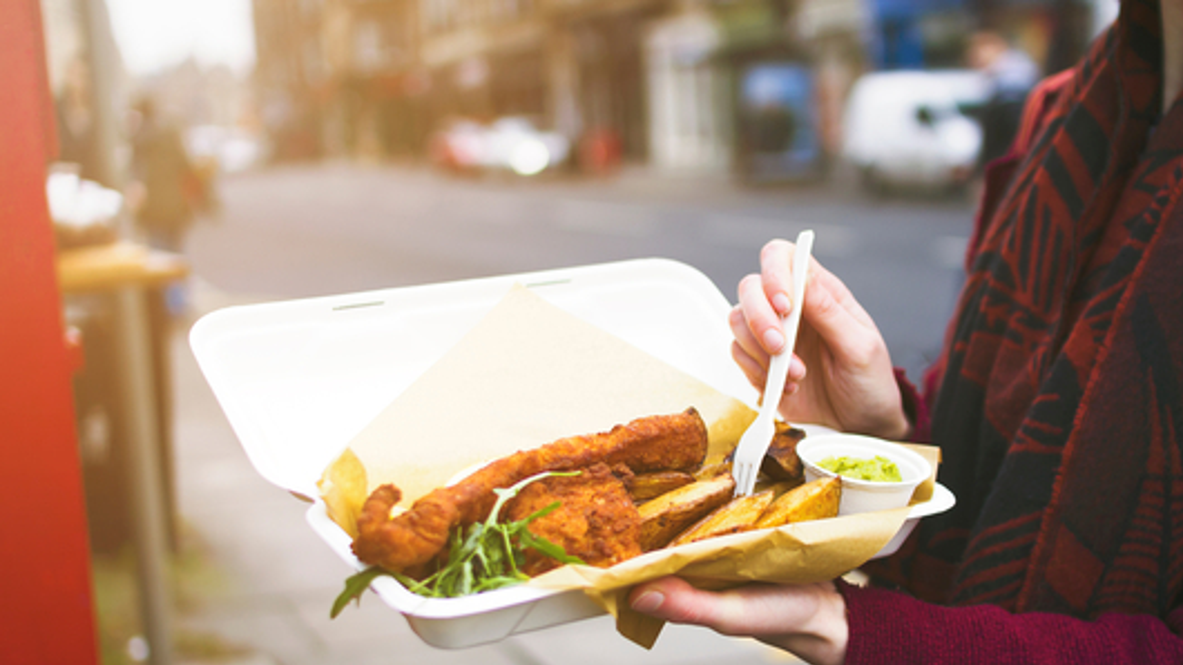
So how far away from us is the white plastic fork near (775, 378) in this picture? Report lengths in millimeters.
855 millimeters
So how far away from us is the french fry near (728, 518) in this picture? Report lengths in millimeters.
786 millimeters
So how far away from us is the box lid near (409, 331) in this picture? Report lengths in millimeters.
865 millimeters
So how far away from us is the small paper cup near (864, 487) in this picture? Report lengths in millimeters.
814 millimeters
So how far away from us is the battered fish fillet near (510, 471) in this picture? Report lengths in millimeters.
807 millimeters
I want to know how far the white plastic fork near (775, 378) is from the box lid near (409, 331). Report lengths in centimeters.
19 centimeters
